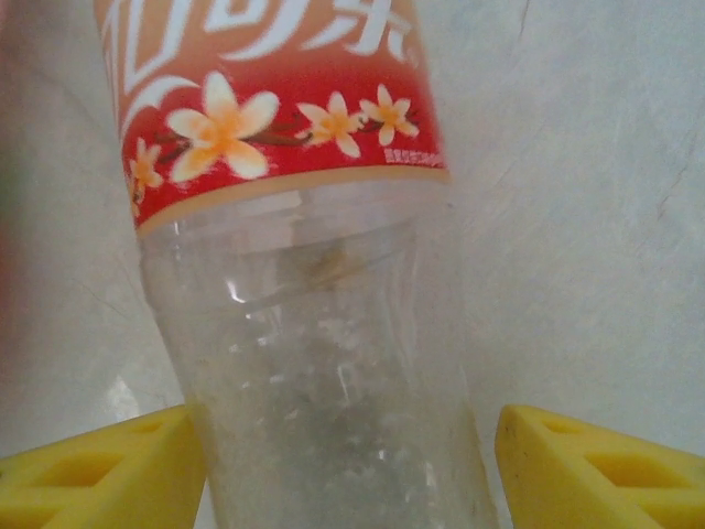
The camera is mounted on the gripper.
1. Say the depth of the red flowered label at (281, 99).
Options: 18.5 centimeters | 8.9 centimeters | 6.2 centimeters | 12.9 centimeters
6.2 centimeters
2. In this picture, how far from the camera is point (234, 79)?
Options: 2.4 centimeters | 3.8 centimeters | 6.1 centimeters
6.1 centimeters
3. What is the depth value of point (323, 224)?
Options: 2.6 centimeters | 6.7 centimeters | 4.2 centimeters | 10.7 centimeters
6.7 centimeters
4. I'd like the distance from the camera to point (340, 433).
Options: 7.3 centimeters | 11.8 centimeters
7.3 centimeters
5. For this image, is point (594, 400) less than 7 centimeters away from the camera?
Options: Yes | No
No
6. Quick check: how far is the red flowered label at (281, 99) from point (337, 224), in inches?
0.8 inches.
